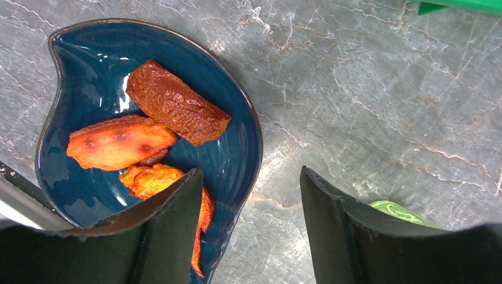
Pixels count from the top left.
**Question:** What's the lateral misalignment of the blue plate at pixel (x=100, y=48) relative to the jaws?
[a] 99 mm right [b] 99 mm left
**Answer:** b

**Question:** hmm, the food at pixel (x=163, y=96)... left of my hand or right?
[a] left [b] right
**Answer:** a

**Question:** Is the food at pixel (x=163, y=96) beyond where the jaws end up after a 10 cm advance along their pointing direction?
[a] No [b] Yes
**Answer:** a

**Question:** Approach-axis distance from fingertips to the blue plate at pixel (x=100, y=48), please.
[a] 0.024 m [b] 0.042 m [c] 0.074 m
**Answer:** c

